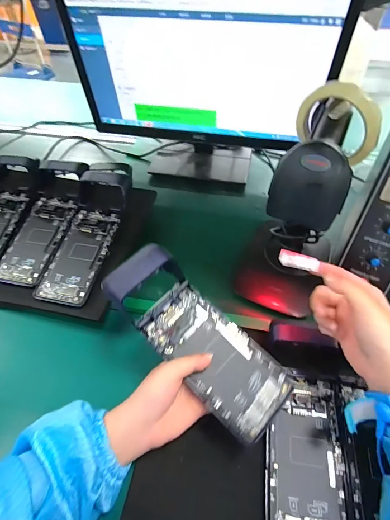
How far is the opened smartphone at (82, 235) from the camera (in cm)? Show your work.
Edge pixels: (115, 164), (57, 303)
Actual span across the view ≈ 22.8 cm
Apparent span = √((115 − 57)² + (303 − 164)²) = 151 px
Focal length ≈ 310 px
Distance from the camera = focal length × actual span / apparent span = 310 × 22.8 / 151 = 46.8 cm
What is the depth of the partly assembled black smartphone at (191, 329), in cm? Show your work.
Edge pixels: (120, 264), (273, 416)
Actual span across the view ≈ 23.2 cm
Apparent span = √((273 − 120)² + (416 − 264)²) = 216 px
Distance from the camera = focal length × actual span / apparent span = 310 × 23.2 / 216 = 33.3 cm
